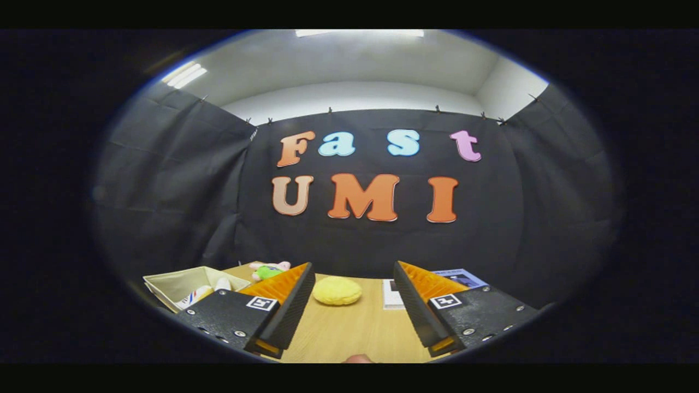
What's the camera depth reading for the point at (396,221), in m? Digits only.
0.776
By what amount is the point at (242,183) deeper than the point at (479,216), in m? Digits only.
0.266
Estimate depth: the point at (427,218). I need it in m. Digits only.
0.749
Let me know whether the point at (330,212) is farther from the camera than 1 m. (yes/no)
No.
